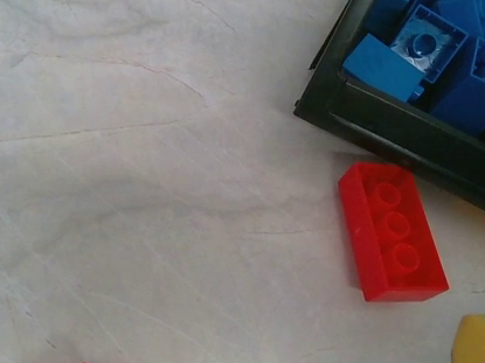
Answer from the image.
- the red lego at [396, 257] left-right offset from the jaws: 0.080 m right
- approach-axis distance from fingertips to the red lego at [396, 257]: 0.101 m
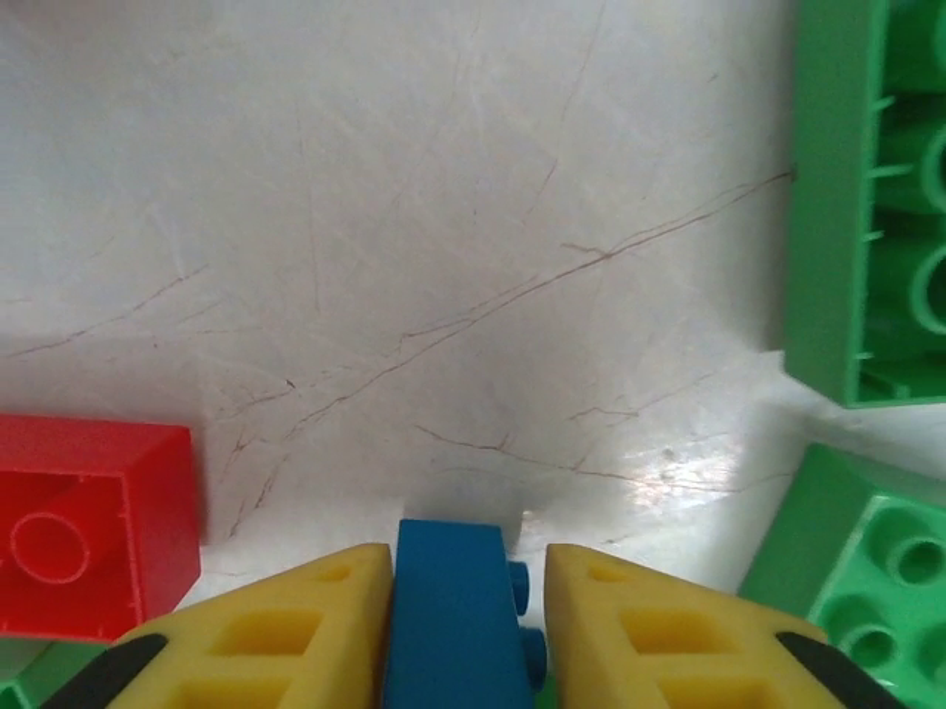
- the blue lego at [461, 653] left-right offset from the jaws: 0.001 m left
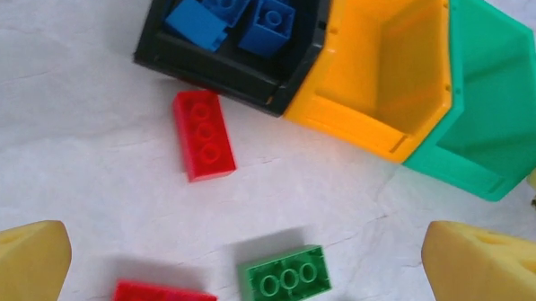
- the orange bin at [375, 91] left-right offset from the jaws: 0.135 m right
